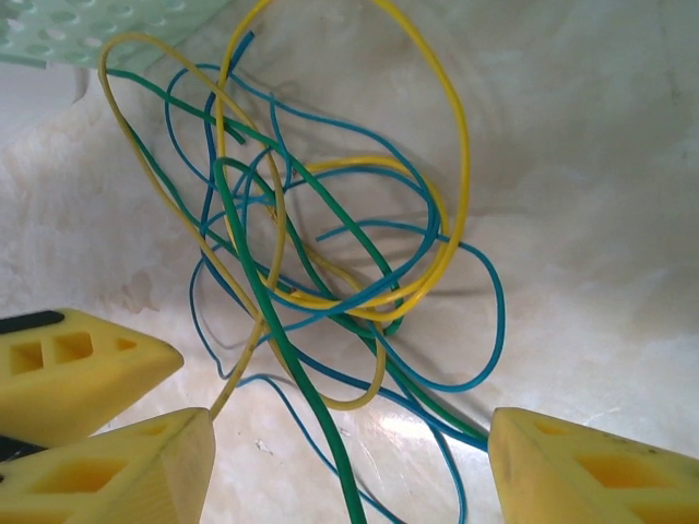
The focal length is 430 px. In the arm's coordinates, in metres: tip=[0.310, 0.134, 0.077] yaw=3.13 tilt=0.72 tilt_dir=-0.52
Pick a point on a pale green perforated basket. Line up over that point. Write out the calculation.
Pale green perforated basket: pixel (63, 32)
Where the gripper would land: (469, 351)
Gap right in the picture ≈ -0.157 m
Gap up in the picture ≈ 0.124 m
Picture right, in the arm's axes = (cos(yaw), sin(yaw)) = (cos(3.13), sin(3.13)) = (-1.000, 0.012)
Picture up, in the arm's axes = (-sin(yaw), cos(yaw)) = (-0.012, -1.000)
Move = gap right · picture right + gap up · picture up = -0.157 · (-1.000, 0.012) + 0.124 · (-0.012, -1.000) = (0.156, -0.126) m
New position = tip + move = (0.310, 0.134) + (0.156, -0.126) = (0.466, 0.008) m
Distance to move = √(0.156² + (-0.126)²) = 0.201 m
Lined up already (within 0.02 m)? 0.201 ≥ 0.02, so no
